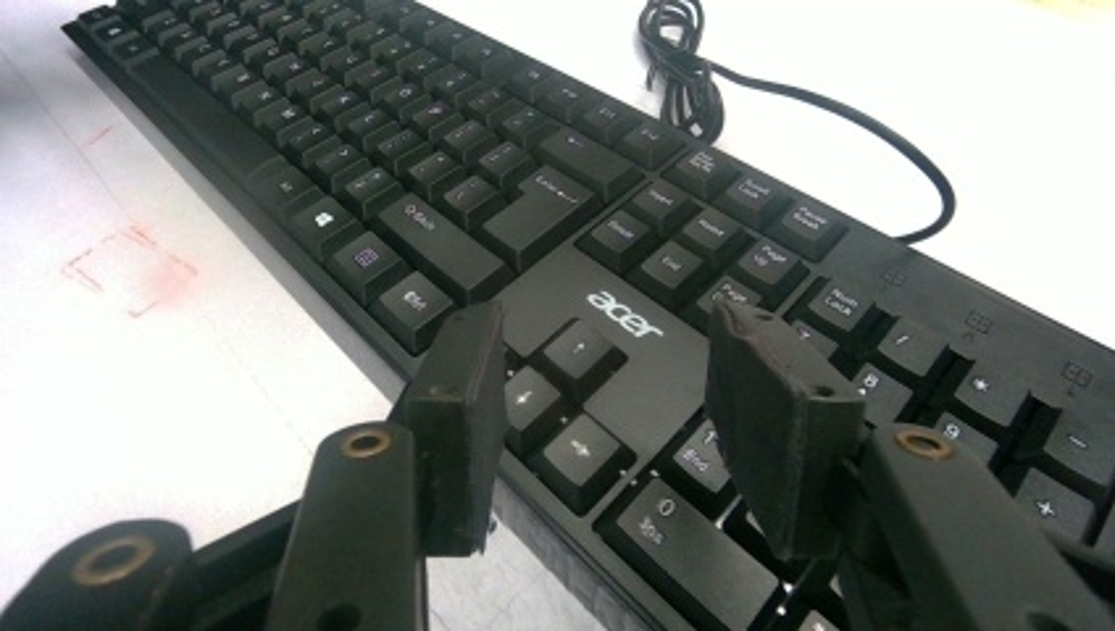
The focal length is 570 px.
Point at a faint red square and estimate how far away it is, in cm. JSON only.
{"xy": [130, 269], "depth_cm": 19.4}
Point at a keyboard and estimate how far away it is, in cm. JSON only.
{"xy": [448, 177], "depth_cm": 18.7}
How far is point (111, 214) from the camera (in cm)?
21.2
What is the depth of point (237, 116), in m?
0.223
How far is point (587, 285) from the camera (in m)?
0.162
